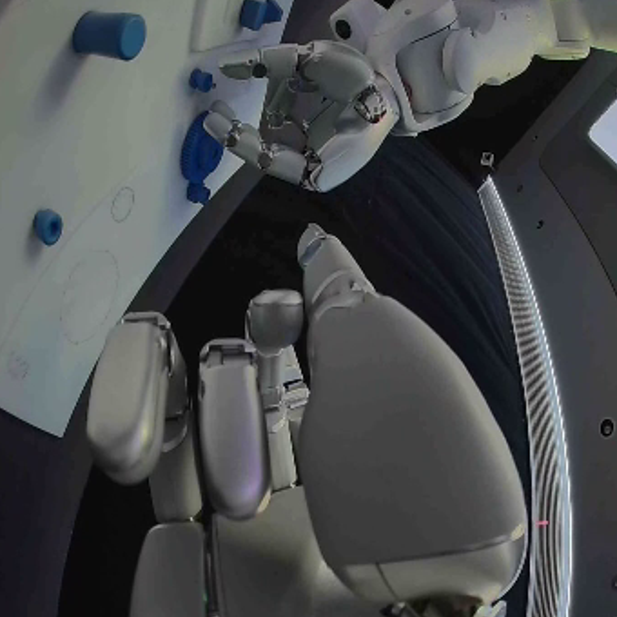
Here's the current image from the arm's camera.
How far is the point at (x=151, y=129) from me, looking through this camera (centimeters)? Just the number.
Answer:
19.0
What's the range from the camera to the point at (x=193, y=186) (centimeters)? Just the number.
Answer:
29.3
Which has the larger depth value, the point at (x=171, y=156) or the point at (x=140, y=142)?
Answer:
point at (x=171, y=156)
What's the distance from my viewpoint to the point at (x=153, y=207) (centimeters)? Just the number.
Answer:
24.9
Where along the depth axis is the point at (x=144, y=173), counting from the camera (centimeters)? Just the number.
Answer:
21.0
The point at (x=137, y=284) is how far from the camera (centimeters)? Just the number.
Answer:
27.0
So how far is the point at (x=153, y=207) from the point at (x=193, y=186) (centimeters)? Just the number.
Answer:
6.3
